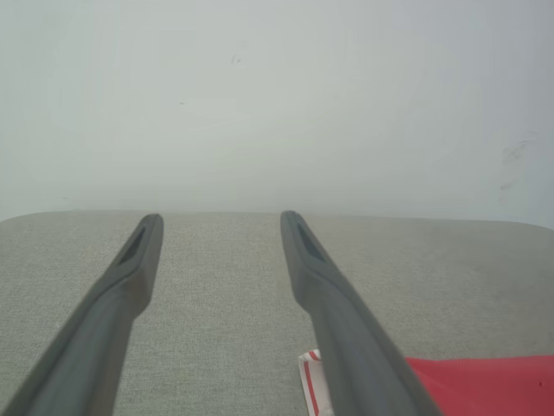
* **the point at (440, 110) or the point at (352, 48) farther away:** the point at (440, 110)
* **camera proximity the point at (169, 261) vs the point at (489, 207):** the point at (169, 261)
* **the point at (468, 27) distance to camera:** 647 mm
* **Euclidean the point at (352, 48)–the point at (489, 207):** 594 mm
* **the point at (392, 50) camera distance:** 633 mm
